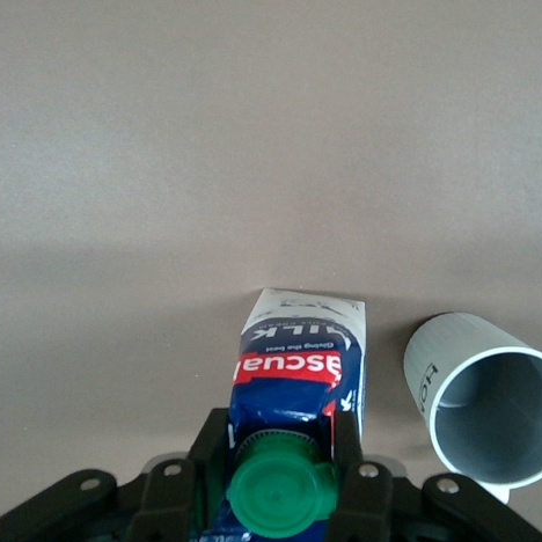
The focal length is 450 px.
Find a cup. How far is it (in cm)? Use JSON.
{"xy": [497, 402], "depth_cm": 31.9}
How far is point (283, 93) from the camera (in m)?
0.31
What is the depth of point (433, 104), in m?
0.31
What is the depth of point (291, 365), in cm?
16.9
